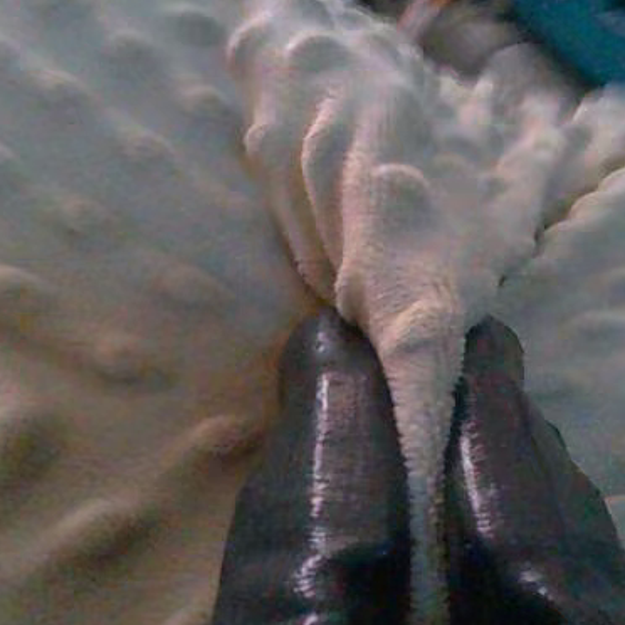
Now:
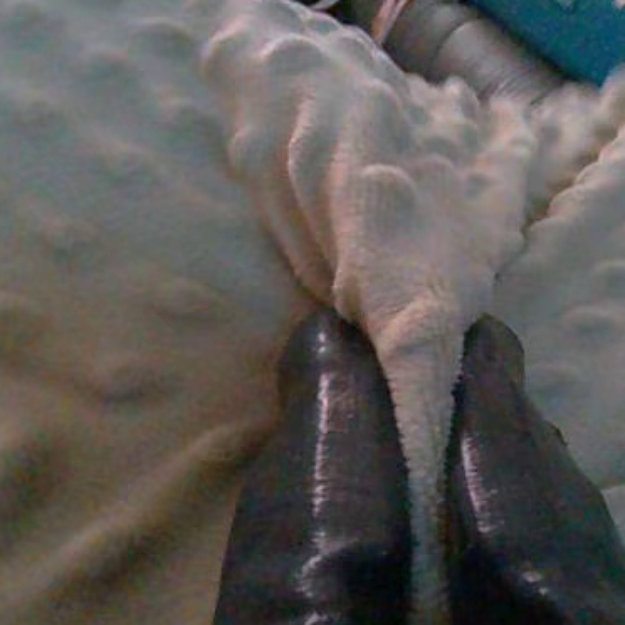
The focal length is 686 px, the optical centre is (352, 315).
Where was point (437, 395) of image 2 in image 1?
moved
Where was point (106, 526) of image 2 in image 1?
moved
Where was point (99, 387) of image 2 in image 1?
moved
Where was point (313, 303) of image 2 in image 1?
moved
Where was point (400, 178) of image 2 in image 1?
moved
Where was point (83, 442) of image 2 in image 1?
moved
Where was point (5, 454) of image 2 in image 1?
moved
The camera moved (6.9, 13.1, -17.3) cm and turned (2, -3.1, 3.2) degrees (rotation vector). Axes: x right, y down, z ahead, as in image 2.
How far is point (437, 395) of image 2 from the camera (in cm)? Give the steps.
Match in image 1: it moved, so can't triangulate
Depth by eye ~ 7.1 cm
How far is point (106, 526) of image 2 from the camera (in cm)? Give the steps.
Match in image 1: it moved, so can't triangulate
Depth by eye ~ 7.8 cm
